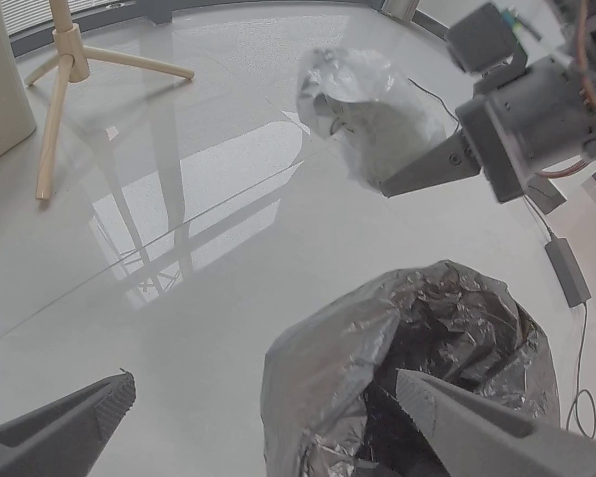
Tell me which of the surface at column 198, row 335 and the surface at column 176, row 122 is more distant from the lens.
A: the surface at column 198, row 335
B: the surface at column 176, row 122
B
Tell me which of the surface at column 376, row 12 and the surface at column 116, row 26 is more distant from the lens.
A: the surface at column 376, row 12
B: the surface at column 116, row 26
A
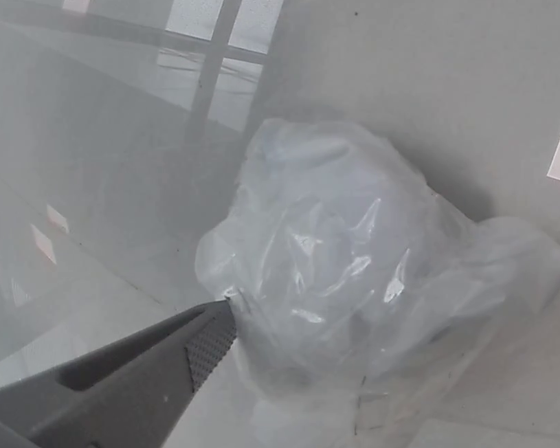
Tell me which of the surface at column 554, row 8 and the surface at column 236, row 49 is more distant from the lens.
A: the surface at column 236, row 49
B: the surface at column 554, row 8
A
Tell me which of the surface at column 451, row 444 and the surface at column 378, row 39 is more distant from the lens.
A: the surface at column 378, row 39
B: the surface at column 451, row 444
B
